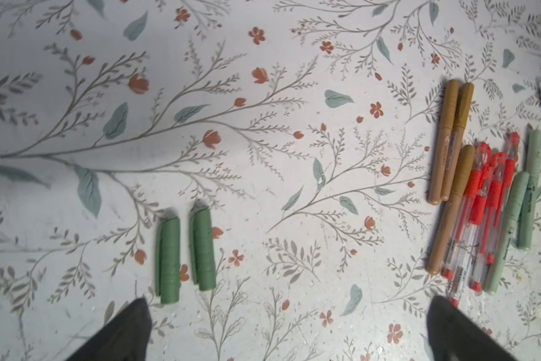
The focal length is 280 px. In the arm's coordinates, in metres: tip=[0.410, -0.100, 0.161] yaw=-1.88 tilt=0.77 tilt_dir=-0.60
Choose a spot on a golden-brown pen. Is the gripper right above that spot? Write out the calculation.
Golden-brown pen: at (451, 91)
Going straight down, the gripper lands at: (239, 264)
Error right in the picture ≈ 0.226 m
Error up in the picture ≈ 0.164 m
Picture right, in the arm's axes = (cos(yaw), sin(yaw)) = (cos(-1.88), sin(-1.88)) = (-0.304, -0.953)
Picture up, in the arm's axes = (-sin(yaw), cos(yaw)) = (0.953, -0.304)
Move = error right × picture right + error up × picture up = 0.226 × (-0.304, -0.953) + 0.164 × (0.953, -0.304) = (0.088, -0.265) m
New position = tip + move = (0.410, -0.100) + (0.088, -0.265) = (0.498, -0.365) m
Distance to move = √(0.088² + (-0.265)²) = 0.279 m
Lined up (within 0.02 m)? 0.279 ≥ 0.02, so no
